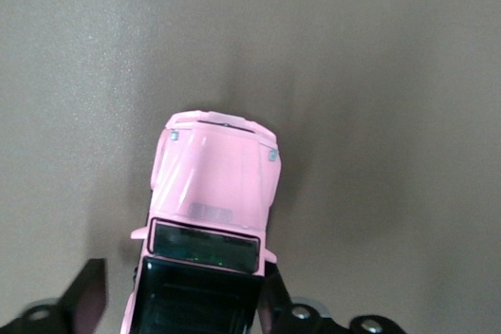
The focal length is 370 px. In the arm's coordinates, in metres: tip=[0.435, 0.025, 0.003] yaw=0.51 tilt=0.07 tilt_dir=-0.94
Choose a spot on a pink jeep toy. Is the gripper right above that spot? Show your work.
Pink jeep toy: pixel (198, 278)
Going straight down, the gripper lands at: (180, 274)
Gap right in the picture ≈ 0.009 m
Gap up in the picture ≈ 0.019 m
Picture right, in the arm's axes = (cos(yaw), sin(yaw)) = (cos(0.51), sin(0.51)) = (0.873, 0.488)
Picture up, in the arm's axes = (-sin(yaw), cos(yaw)) = (-0.488, 0.873)
Move = gap right × picture right + gap up × picture up = 0.009 × (0.873, 0.488) + 0.019 × (-0.488, 0.873) = (-0.001, 0.021) m
Target = tip + move = (0.435, 0.025) + (-0.001, 0.021) = (0.434, 0.046) m
Distance to move = √((-0.001)² + 0.021²) = 0.021 m
Lined up (within 0.02 m)? 0.021 ≥ 0.02, so no
